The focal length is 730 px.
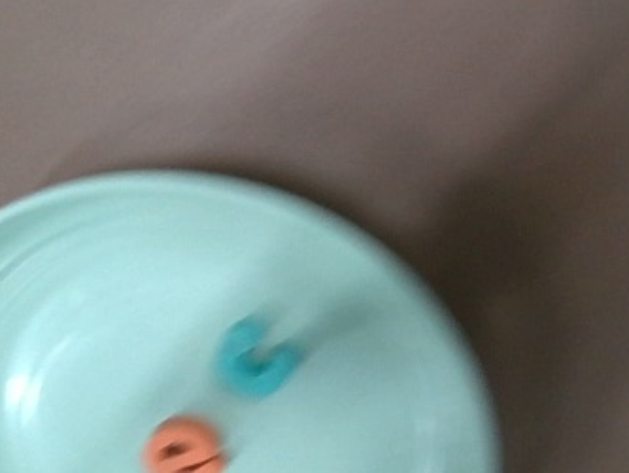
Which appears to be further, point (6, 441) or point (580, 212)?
point (6, 441)

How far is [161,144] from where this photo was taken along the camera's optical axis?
22.9cm

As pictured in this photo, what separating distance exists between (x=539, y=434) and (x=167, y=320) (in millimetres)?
130

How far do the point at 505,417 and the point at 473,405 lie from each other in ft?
0.101

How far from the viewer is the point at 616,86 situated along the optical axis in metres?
0.212

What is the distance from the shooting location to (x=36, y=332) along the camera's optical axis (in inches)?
9.57

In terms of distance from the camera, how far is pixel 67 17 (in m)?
0.221

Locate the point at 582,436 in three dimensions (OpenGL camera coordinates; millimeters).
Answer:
(92, -69, -244)

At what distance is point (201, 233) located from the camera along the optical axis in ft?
0.740

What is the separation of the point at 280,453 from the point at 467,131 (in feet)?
0.400

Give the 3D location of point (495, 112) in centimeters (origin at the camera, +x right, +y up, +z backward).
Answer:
(5.5, 3.7, -21.7)

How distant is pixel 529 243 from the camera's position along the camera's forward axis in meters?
0.227

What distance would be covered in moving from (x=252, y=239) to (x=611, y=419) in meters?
0.136

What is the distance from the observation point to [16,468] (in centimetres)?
25.7

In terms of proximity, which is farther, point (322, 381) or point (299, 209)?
point (322, 381)

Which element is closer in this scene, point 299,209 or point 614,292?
point 299,209

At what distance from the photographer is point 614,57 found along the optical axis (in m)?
0.210

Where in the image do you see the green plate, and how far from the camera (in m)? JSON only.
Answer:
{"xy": [25, 335], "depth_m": 0.244}
